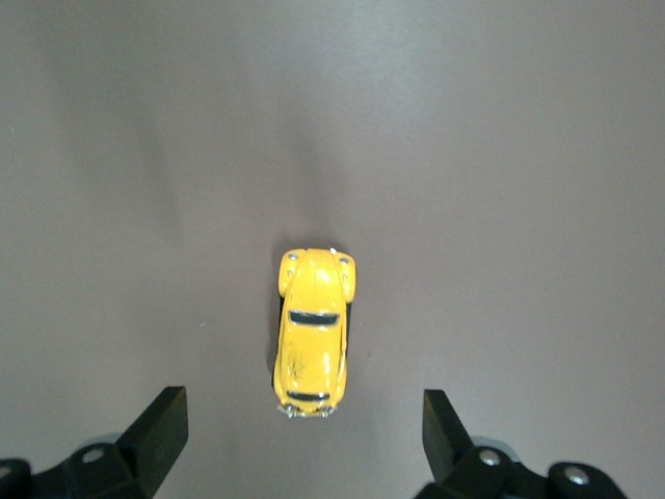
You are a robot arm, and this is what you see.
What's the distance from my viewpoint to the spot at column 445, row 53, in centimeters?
The spot at column 445, row 53 sits about 24.9 centimeters away.
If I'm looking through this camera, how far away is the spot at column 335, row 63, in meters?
0.250 meters.
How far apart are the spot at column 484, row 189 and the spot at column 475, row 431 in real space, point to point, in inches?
roughly 6.6 inches
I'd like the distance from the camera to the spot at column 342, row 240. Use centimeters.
Roughly 26.4 centimeters.
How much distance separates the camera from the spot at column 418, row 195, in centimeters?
Its depth is about 26.0 centimeters.
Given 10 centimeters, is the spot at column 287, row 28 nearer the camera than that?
no
